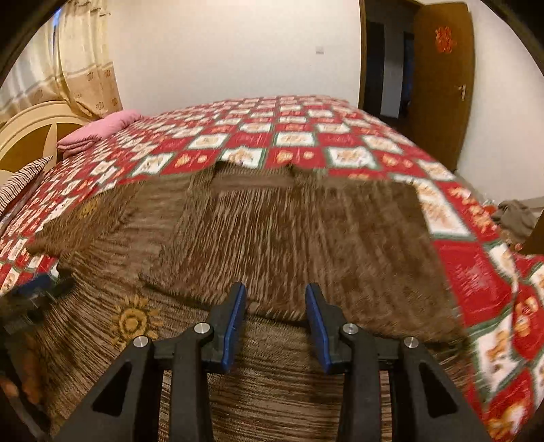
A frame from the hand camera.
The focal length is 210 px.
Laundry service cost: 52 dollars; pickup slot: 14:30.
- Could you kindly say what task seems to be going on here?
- A gripper appears to be handling or folding a dark garment laid out on a bed.
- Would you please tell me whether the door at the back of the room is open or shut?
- The door at the back is open.
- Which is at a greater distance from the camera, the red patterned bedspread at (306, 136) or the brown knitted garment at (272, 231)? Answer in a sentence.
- The red patterned bedspread is further away.
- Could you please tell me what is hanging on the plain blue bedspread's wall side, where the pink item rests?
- The bedspread is actually red with a white and floral pattern, not plain blue, and the pink item simply rests on it.
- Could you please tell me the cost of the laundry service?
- 52 dollars
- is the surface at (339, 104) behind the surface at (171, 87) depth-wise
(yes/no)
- No
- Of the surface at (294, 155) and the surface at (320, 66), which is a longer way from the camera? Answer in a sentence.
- The surface at (320, 66) is the more distant one.
